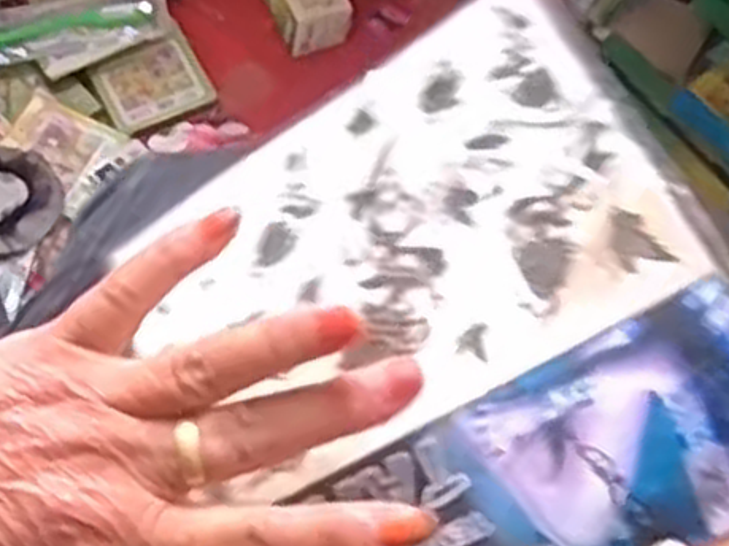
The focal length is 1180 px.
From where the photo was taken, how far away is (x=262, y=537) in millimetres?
297

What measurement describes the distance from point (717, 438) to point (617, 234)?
5.7 centimetres

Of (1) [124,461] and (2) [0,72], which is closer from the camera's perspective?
(1) [124,461]

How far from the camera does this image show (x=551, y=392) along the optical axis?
0.314 meters

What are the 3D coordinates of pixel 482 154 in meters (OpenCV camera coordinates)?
(0.032, -0.034, 0.348)

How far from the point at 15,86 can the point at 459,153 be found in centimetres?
68.7

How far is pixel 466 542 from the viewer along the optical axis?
1.027 feet

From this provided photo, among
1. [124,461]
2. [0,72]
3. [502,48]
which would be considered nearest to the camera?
[124,461]

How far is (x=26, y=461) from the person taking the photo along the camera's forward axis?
30.0 cm

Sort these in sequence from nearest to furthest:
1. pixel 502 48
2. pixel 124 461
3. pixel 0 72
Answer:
pixel 124 461 < pixel 502 48 < pixel 0 72

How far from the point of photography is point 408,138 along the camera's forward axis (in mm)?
360

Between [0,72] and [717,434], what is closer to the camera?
[717,434]

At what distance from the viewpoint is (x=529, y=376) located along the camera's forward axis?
12.51 inches

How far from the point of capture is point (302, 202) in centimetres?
37.2

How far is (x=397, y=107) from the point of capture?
0.368 metres

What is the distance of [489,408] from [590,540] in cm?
4.0

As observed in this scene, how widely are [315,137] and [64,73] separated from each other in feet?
2.121

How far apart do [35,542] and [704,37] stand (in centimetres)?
91.2

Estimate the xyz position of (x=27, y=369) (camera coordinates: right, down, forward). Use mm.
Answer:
(-93, 27, 315)

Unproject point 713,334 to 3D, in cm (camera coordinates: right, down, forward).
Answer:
(8.3, 1.5, 30.5)

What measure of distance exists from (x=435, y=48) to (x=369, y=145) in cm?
3.5

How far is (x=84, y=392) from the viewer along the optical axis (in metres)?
0.309
